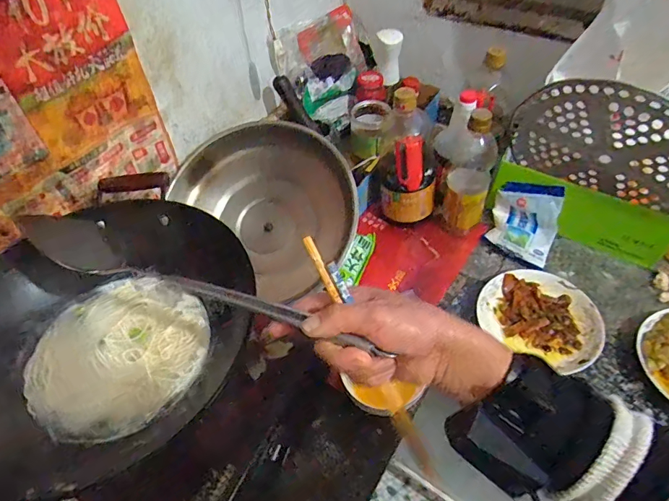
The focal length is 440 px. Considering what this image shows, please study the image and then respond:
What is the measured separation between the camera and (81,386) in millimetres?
521

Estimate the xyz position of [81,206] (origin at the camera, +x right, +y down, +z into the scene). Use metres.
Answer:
(-0.376, -0.065, 0.651)

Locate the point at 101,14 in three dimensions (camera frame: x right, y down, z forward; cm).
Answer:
(-30.2, -30.6, 56.6)

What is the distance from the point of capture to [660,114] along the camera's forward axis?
592mm

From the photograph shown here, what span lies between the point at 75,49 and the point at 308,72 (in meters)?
0.471

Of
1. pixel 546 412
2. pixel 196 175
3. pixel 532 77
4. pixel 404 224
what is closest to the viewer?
pixel 546 412

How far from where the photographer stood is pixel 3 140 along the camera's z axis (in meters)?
0.527

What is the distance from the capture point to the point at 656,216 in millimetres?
740

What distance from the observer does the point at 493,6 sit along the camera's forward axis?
2.844ft

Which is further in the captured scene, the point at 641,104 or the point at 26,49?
the point at 641,104

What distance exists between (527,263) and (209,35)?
67.5 centimetres

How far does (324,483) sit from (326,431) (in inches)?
2.51

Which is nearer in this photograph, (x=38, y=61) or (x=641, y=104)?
(x=38, y=61)

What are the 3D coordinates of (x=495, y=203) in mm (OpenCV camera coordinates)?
(308, -89, 837)

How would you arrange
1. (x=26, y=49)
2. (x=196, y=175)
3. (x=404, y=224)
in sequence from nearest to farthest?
(x=26, y=49) < (x=196, y=175) < (x=404, y=224)

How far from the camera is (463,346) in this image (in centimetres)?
32.2

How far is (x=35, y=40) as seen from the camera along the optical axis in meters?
0.514

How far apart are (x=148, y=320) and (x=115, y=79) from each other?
1.120 ft

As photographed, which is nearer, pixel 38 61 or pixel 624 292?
pixel 38 61

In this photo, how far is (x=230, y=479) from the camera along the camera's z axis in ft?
1.794

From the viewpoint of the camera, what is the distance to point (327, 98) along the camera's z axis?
3.145ft

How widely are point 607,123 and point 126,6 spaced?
2.329 ft

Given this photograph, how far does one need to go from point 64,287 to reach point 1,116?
22.5cm
